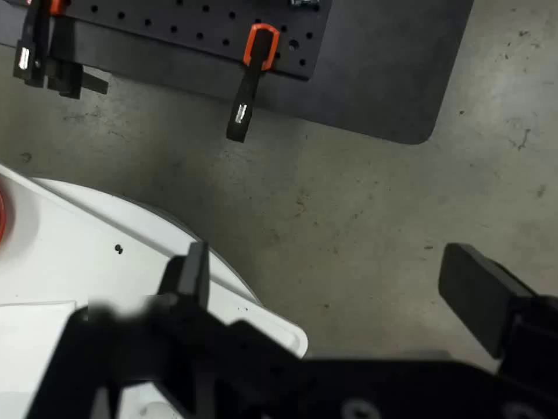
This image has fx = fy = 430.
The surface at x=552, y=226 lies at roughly 1.47 metres from the camera.
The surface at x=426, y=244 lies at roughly 1.43 metres from the camera.
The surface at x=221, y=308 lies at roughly 0.64 metres from the camera.
